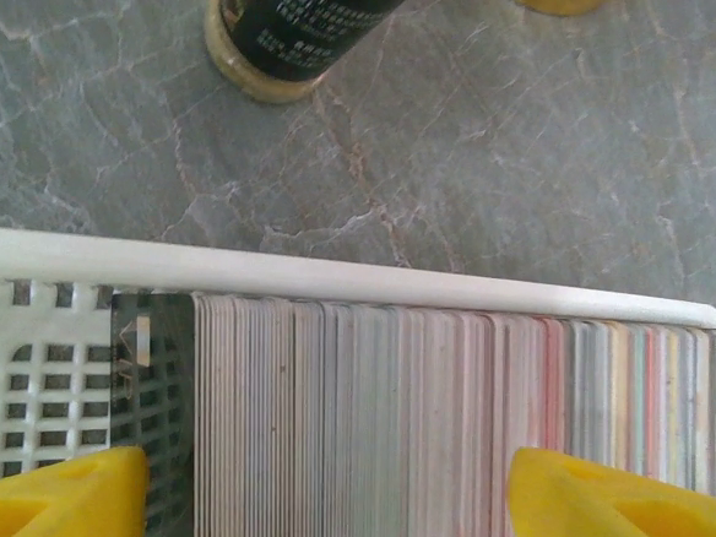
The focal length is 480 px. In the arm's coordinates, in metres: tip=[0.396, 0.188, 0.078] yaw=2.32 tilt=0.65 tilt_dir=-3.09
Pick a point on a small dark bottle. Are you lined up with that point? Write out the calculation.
Small dark bottle: at (276, 48)
Going straight down, the gripper lands at: (323, 465)
Offset right in the image ~ -0.001 m
Offset up in the image ~ 0.098 m
Image right, in the arm's axes = (cos(yaw), sin(yaw)) = (cos(2.32), sin(2.32)) = (-0.681, 0.732)
Image up, in the arm's axes = (-sin(yaw), cos(yaw)) = (-0.732, -0.681)
Move = offset right * image right + offset up * image up = -0.001 * (-0.681, 0.732) + 0.098 * (-0.732, -0.681) = (-0.071, -0.067) m
Target = tip + move = (0.396, 0.188) + (-0.071, -0.067) = (0.325, 0.121) m
Length of the move = sqrt((-0.071)**2 + (-0.067)**2) = 0.098 m
Lined up (within 0.02 m)? 0.098 >= 0.02, so no
